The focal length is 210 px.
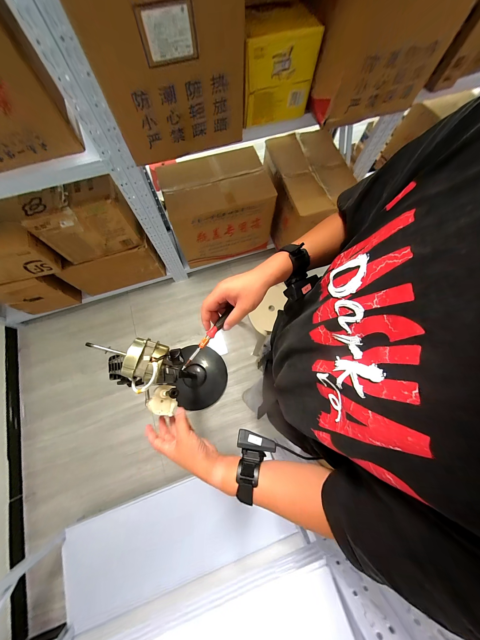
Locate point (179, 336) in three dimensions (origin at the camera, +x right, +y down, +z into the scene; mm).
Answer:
(-428, 115, 1477)

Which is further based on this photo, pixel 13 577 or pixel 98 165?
pixel 13 577

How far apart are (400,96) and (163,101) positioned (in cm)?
88.1

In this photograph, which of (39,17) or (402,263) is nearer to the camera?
(402,263)

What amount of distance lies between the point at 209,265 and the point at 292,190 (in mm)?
712

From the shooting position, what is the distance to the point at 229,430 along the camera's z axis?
51.29 inches

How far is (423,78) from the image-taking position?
76.8cm

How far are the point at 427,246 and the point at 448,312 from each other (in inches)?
2.49

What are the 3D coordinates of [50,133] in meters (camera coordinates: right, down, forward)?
(-0.601, -0.591, 0.659)

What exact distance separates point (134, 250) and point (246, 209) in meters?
0.66

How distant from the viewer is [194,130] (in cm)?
67.5

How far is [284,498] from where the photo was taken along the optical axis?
12.42 inches

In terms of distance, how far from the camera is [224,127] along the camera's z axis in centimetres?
71.6

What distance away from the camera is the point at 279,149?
1.19 m

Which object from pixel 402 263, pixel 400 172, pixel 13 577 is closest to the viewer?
pixel 402 263

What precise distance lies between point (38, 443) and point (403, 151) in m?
2.05

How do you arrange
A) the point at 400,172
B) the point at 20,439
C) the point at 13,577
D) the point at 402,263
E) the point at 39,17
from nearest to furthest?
the point at 402,263 → the point at 400,172 → the point at 39,17 → the point at 13,577 → the point at 20,439

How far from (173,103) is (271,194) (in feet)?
2.21

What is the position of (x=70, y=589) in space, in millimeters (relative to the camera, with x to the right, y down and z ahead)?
(-791, 1253, 967)

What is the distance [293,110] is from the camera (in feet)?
2.60

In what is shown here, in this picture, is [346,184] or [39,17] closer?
[39,17]

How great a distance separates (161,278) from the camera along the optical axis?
1480 millimetres

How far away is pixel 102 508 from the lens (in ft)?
3.77
